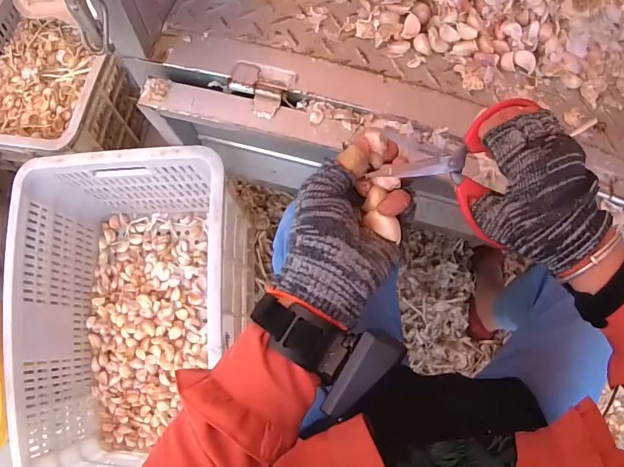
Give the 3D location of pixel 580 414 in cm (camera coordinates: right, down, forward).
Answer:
(19.1, 13.3, 27.0)

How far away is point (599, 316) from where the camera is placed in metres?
0.30

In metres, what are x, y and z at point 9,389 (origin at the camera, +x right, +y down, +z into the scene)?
(-0.473, 0.238, 0.564)

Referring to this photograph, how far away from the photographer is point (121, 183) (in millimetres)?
733

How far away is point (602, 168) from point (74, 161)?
747 millimetres

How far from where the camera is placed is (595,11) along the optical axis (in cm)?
44.6

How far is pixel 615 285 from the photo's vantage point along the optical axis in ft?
0.93

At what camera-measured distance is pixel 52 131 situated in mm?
765

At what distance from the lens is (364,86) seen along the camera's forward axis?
1.592 ft

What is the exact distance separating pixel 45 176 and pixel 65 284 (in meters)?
0.22

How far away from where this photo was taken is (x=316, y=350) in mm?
299

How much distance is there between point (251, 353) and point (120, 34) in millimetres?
363

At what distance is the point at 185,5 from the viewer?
19.63 inches

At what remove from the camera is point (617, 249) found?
0.955ft

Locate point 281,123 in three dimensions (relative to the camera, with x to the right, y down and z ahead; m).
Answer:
(-0.034, -0.120, 0.489)

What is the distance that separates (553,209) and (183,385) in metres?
0.29
